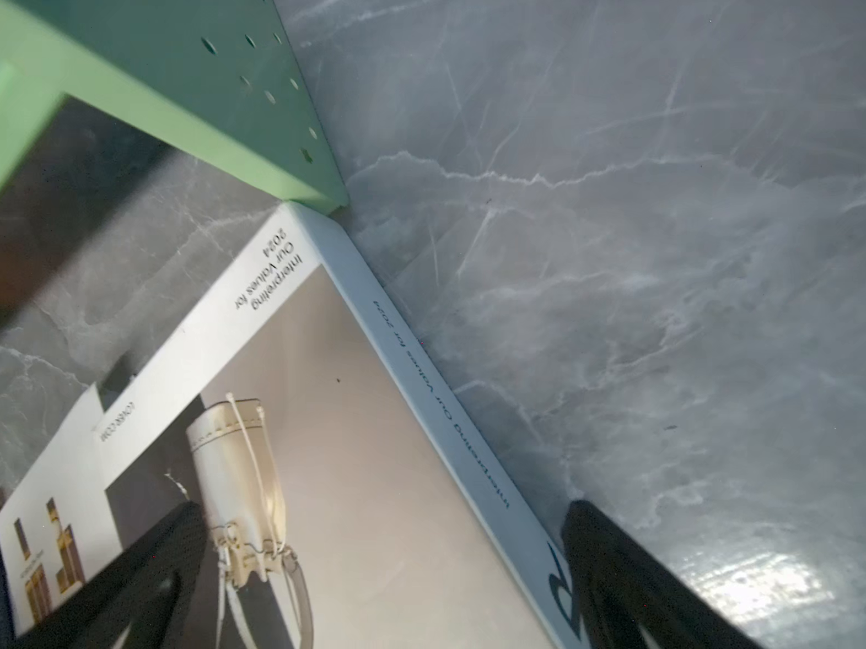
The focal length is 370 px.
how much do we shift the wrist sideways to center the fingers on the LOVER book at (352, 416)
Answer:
Left by 0.4 in.
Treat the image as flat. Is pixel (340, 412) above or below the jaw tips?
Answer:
Above.
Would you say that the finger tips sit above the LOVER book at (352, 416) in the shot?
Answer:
No.
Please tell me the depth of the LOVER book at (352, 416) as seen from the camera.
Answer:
5.3 in.
